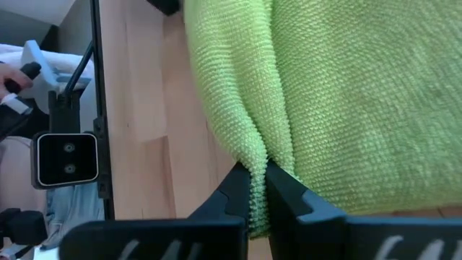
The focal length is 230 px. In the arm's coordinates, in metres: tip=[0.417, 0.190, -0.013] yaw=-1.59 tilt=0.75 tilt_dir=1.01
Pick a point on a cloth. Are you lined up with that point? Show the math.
Cloth: at (257, 160)
Going straight down, the gripper lands at: (258, 170)
Gap right in the image ≈ 0.008 m
Gap up in the image ≈ 0.006 m
Image right, in the arm's axes = (cos(yaw), sin(yaw)) = (cos(-1.59), sin(-1.59)) = (-0.019, -1.000)
Image up, in the arm's axes = (-sin(yaw), cos(yaw)) = (1.000, -0.019)
Move = gap right * image right + gap up * image up = 0.008 * (-0.019, -1.000) + 0.006 * (1.000, -0.019) = (0.006, -0.008) m
Target = tip + move = (0.417, 0.190) + (0.006, -0.008) = (0.423, 0.182) m
Length of the move = sqrt(0.006^2 + (-0.008)^2) = 0.010 m
Lined up (within 0.02 m)? 0.010 < 0.02, so yes
